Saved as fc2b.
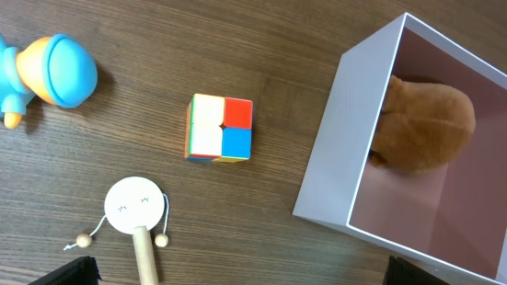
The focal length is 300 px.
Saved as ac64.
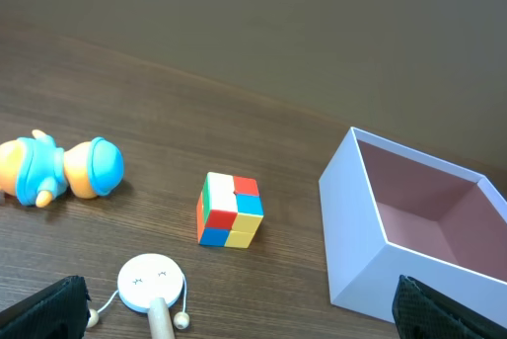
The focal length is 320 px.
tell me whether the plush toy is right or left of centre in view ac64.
left
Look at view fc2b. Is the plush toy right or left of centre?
right
